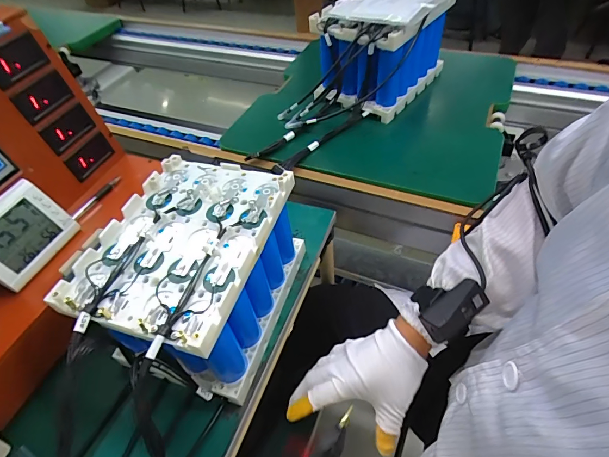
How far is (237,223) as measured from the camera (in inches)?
16.51

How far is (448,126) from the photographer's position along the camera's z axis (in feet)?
2.788

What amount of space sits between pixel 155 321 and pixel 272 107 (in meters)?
0.623

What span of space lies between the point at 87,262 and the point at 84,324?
7.8cm

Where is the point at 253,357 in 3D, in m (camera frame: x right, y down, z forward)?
(-0.062, 0.156, 0.459)

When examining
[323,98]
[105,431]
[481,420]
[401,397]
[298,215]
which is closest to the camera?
[481,420]

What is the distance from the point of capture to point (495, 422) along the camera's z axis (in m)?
0.278

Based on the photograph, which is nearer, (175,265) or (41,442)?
(175,265)

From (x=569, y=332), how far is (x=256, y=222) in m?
0.301

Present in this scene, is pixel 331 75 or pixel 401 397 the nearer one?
pixel 401 397

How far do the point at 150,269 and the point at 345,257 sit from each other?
0.691 meters

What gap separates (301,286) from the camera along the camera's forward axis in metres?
0.546

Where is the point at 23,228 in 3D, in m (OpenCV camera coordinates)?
(-0.352, 0.000, 0.474)

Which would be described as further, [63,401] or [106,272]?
[63,401]

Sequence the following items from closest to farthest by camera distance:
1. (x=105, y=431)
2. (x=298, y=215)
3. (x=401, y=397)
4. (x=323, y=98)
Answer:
(x=401, y=397), (x=105, y=431), (x=298, y=215), (x=323, y=98)

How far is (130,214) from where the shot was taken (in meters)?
0.452

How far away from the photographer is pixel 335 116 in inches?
28.02

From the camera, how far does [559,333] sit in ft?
0.755

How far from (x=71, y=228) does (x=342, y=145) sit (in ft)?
1.526

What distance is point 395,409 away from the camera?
0.394m

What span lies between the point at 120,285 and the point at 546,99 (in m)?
0.927

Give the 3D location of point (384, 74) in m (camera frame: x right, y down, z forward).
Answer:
(0.142, -0.273, 0.672)

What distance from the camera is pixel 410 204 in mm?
601
